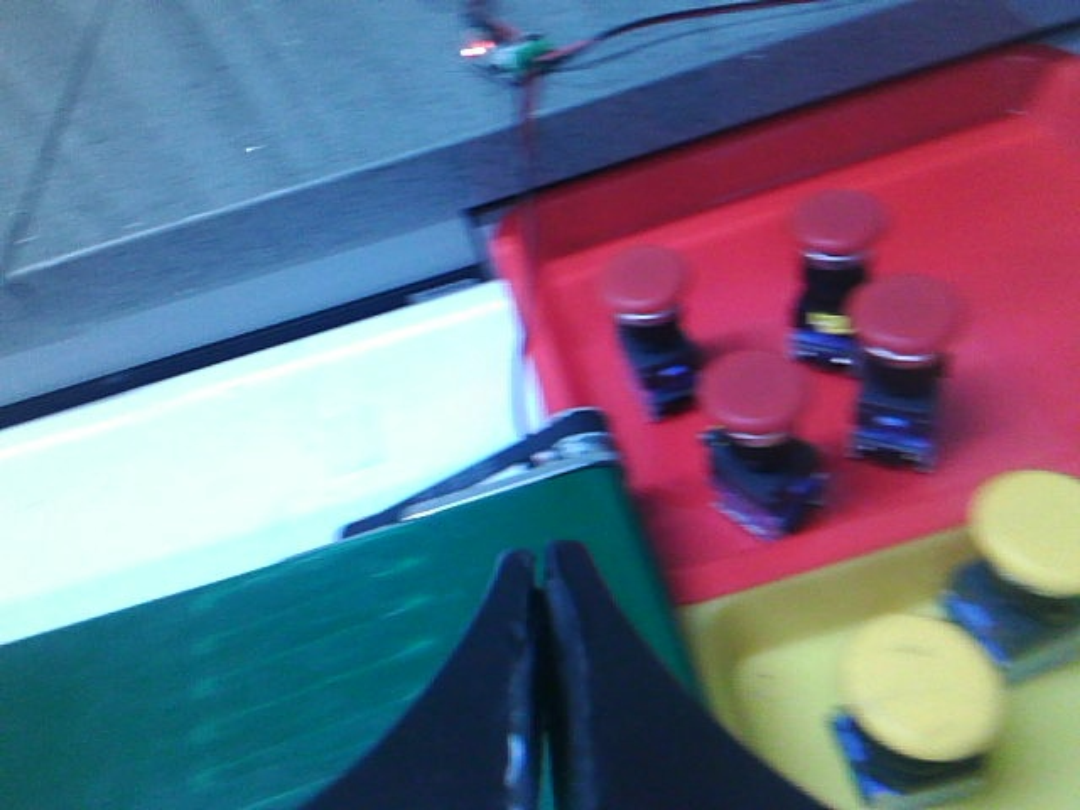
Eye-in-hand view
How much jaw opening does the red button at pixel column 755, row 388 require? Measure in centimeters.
Approx. 3.4 centimeters
